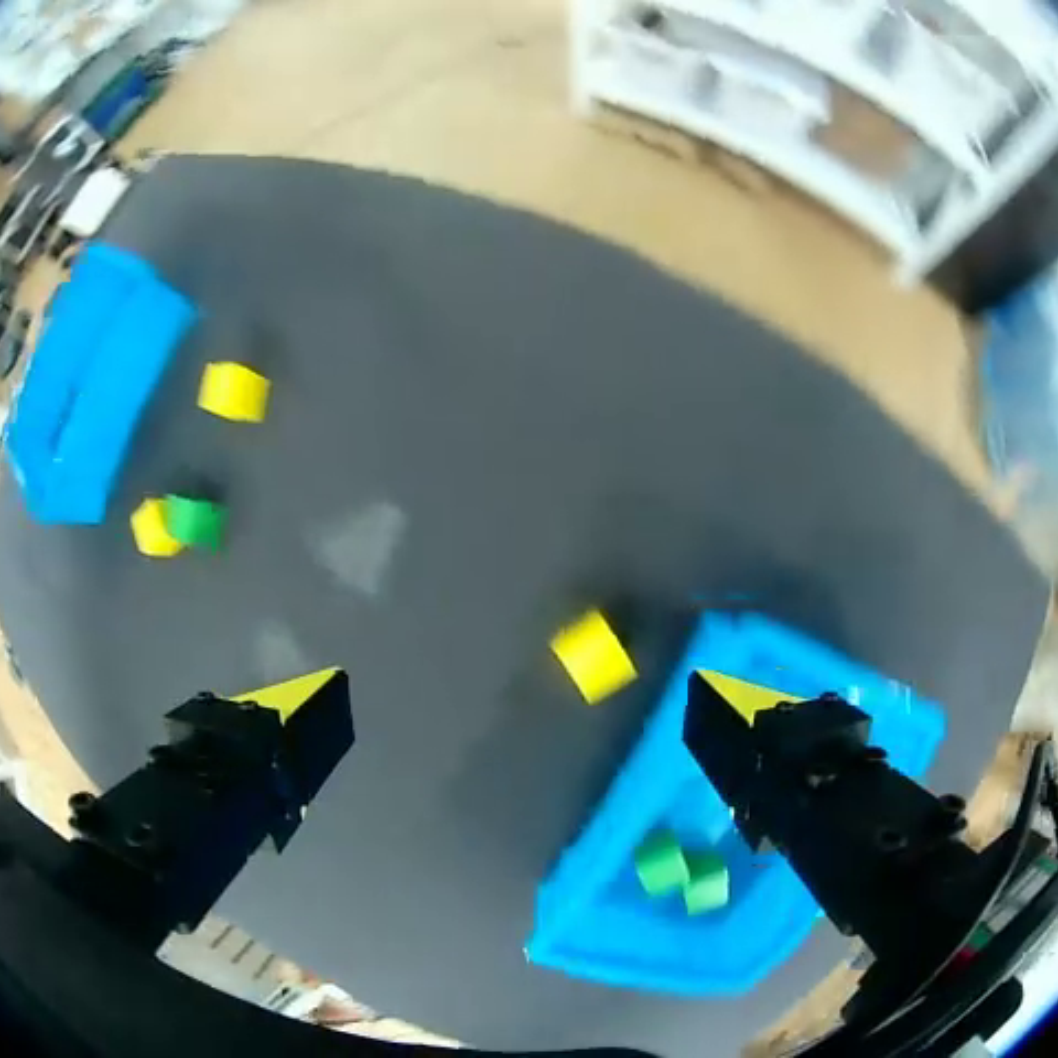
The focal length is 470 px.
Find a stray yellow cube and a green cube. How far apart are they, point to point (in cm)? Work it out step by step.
Stray yellow cube: at (587, 649), depth ≈ 22.8 cm
Green cube: at (660, 860), depth ≈ 21.7 cm
Gap in the image plane ≈ 14.9 cm
Depth gap = 22.8 - 21.7 = 1.1 cm
Distance = sqrt(gap in the image plane^2 + depth gap^2) = sqrt(14.9^2 + 1.1^2) = 14.9 cm
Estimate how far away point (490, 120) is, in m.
1.079
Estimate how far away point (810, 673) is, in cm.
17.8
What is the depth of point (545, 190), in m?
1.050
